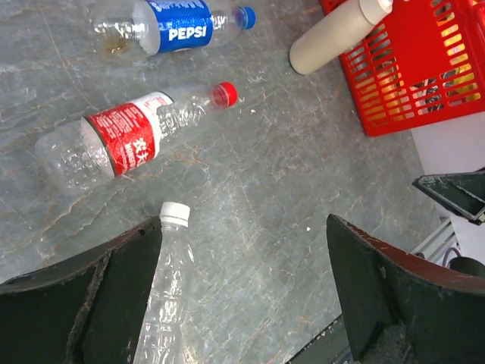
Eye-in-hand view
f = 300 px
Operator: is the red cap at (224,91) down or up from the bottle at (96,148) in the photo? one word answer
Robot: up
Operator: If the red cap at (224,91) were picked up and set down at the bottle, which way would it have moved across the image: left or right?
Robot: left
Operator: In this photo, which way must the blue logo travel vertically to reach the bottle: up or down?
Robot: down
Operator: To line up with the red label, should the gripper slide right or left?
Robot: left
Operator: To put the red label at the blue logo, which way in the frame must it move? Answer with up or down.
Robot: up
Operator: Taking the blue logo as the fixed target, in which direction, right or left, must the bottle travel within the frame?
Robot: right
